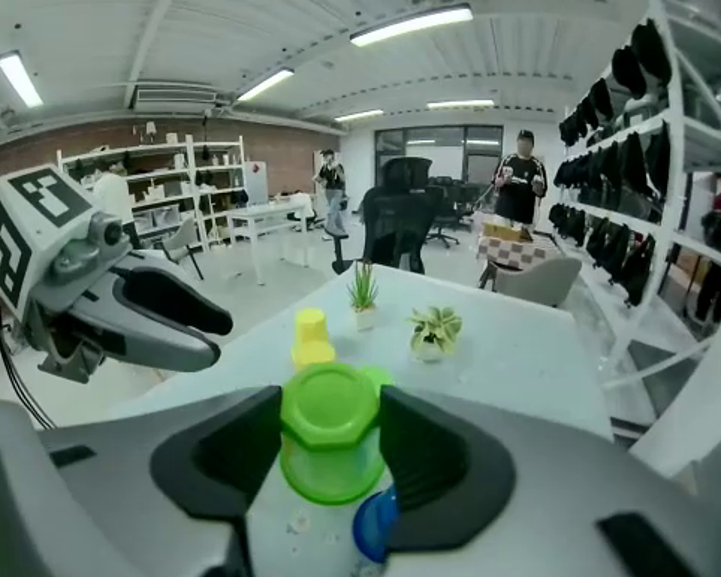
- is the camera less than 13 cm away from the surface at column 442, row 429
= yes
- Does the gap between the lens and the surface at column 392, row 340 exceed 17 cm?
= yes
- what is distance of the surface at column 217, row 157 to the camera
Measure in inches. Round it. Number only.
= 124
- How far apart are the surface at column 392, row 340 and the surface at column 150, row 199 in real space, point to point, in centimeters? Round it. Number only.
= 408
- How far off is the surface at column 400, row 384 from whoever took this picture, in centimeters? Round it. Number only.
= 32
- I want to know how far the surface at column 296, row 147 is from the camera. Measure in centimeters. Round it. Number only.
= 484
